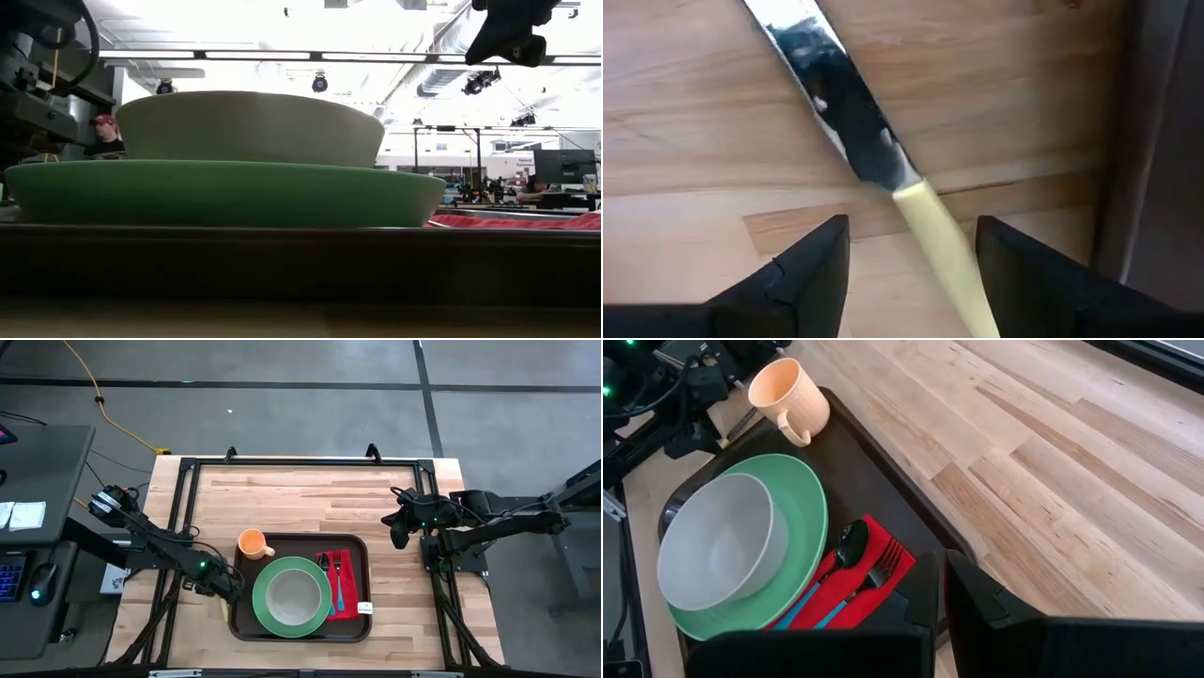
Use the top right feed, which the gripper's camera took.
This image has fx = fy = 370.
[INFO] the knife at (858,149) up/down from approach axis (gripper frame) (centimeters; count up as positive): +3
